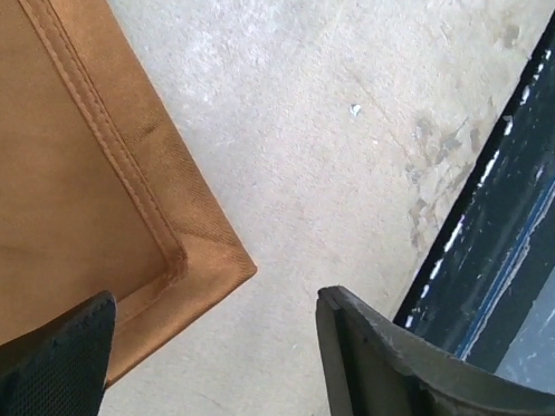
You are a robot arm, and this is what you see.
Report the depth value at pixel (250, 191). Use cm. -> 21.2
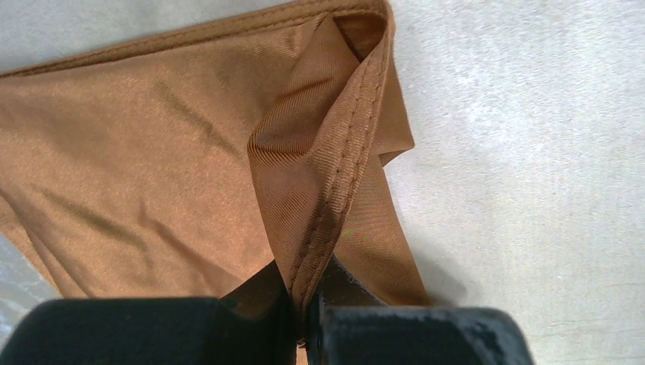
Report the depth value at pixel (317, 87). Use cm. -> 11.5
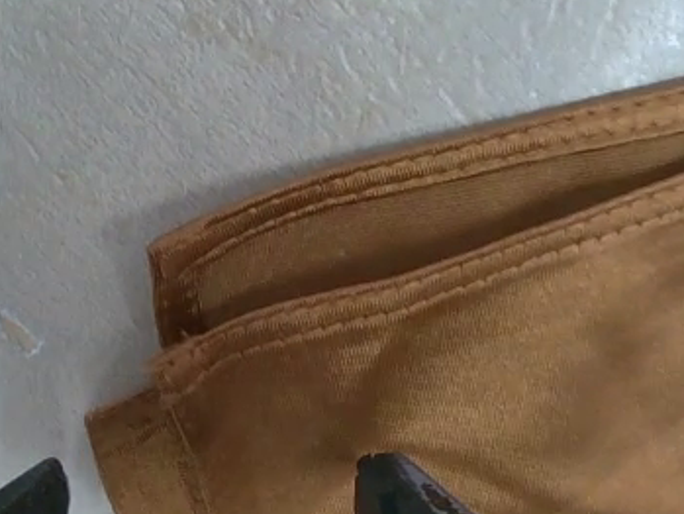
Report the depth value at pixel (291, 155). Use cm. -> 14.1
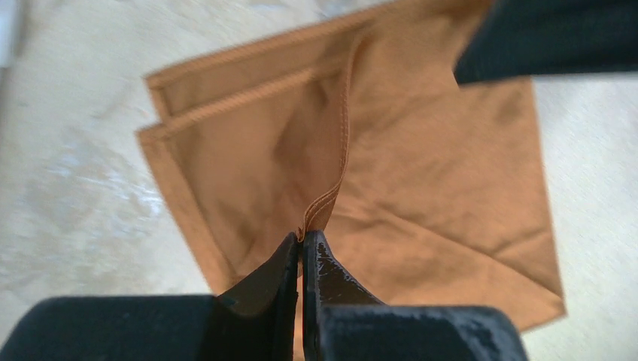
Report the depth value at pixel (545, 271). Use cm. -> 24.7
